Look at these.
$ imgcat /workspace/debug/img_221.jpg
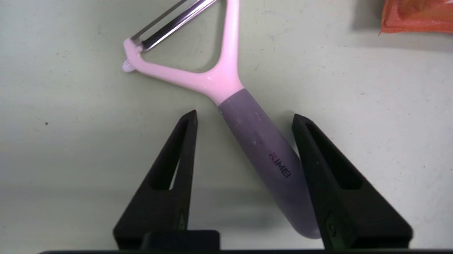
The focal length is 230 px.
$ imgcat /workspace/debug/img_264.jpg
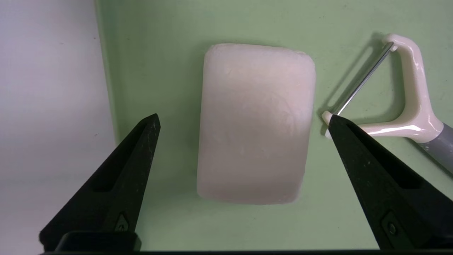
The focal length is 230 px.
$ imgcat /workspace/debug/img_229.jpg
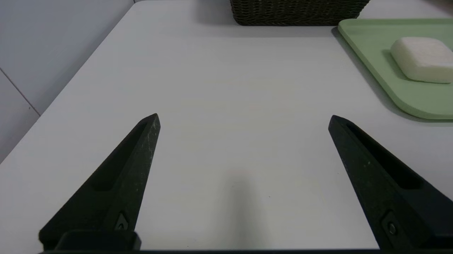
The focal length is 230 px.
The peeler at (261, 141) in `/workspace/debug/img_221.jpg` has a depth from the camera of 111 mm.
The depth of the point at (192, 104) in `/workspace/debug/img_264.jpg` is 148 mm.
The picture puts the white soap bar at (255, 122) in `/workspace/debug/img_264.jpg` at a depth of 122 mm.
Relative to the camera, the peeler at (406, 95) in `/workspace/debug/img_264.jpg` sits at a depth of 145 mm.
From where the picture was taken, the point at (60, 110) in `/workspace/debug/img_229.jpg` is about 279 mm away.
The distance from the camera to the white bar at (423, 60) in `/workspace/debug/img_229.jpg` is 298 mm.
